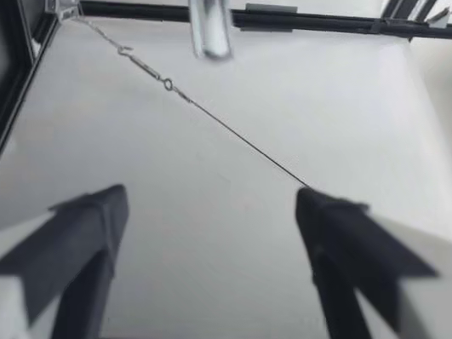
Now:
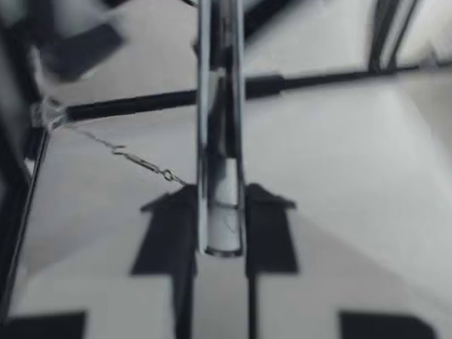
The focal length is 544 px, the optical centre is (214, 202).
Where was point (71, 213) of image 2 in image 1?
[68, 101]
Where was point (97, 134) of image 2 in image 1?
[106, 31]
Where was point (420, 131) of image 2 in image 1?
[417, 91]
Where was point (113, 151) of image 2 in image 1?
[119, 51]
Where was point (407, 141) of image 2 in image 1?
[402, 98]
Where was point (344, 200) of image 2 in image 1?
[330, 140]
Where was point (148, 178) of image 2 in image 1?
[148, 84]
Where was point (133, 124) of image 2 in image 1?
[143, 30]
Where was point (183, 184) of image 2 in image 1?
[181, 96]
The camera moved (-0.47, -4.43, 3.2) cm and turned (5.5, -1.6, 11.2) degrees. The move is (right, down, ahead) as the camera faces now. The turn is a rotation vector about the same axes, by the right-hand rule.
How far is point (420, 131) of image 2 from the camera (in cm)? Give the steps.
In image 1: (417, 91)
Lens distortion: small
With the camera's turn undone = (417, 91) rotated by (-5.5, 1.6, -11.2) degrees = (410, 105)
Shift in y = 105 - 131 = -26 px
Pixels from centre = 105 - 202 = -97 px
Depth = (focal length · move down - pixels from centre · move ahead) / shift = (544 · (-4.43) - (-97) · 3.2) / (-26) = (-2409.92 - (-310.4)) / (-26) = -2099.52 / (-26) = 80.8 cm
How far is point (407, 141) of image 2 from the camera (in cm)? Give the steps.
In image 1: (402, 98)
Lens distortion: small
With the camera's turn undone = (402, 98) rotated by (-5.5, 1.6, -11.2) degrees = (397, 115)
Shift in y = 115 - 141 = -26 px
Pixels from centre = 115 - 202 = -87 px
Depth = (focal length · move down - pixels from centre · move ahead) / shift = (544 · (-4.43) - (-87) · 3.2) / (-26) = (-2409.92 - (-278.4)) / (-26) = -2131.52 / (-26) = 82.0 cm
